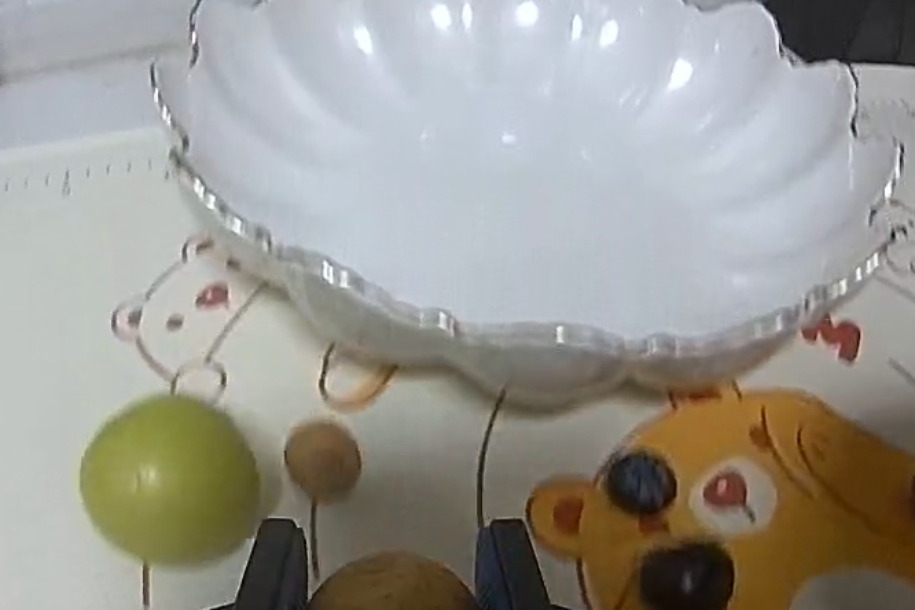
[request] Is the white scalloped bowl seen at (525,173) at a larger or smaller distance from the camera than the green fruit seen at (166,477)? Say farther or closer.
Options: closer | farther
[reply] farther
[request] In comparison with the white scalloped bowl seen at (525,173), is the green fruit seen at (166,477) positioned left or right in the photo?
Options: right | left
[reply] left
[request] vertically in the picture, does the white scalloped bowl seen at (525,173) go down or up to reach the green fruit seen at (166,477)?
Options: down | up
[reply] down
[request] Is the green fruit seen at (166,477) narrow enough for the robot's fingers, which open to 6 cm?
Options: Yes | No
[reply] Yes
